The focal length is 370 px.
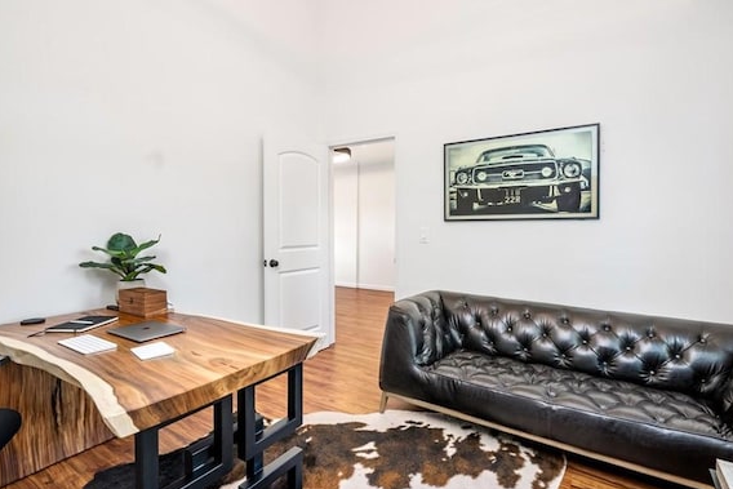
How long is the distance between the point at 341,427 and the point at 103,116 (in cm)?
239

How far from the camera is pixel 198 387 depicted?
3.59 feet

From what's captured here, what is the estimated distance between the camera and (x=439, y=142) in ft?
10.6

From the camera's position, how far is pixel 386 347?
2.42m

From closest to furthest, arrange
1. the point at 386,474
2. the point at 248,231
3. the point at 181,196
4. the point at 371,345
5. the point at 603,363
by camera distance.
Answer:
the point at 386,474, the point at 603,363, the point at 181,196, the point at 248,231, the point at 371,345

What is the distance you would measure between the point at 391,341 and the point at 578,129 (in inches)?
78.9

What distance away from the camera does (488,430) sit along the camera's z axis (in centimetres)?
222

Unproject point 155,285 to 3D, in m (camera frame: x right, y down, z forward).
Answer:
(-1.47, 0.29, 2.58)

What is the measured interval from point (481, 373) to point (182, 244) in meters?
2.25

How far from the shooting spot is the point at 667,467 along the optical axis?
5.30 ft

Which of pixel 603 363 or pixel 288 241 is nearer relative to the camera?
pixel 603 363

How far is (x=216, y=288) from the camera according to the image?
2.99 metres

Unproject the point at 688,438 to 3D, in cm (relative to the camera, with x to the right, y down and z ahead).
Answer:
(136, 81, 157)

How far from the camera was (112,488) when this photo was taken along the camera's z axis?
69.2 inches

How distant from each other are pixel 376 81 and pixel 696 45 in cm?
239

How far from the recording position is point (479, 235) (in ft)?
10.1

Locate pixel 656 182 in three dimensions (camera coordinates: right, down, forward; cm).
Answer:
(192, -41, 241)

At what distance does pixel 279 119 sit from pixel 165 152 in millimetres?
1191

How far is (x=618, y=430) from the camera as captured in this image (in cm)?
170

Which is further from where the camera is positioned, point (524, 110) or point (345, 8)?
point (345, 8)

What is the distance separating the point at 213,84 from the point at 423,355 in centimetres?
259

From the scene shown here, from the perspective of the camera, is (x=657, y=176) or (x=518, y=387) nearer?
(x=518, y=387)

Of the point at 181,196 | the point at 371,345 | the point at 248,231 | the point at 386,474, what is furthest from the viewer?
the point at 371,345
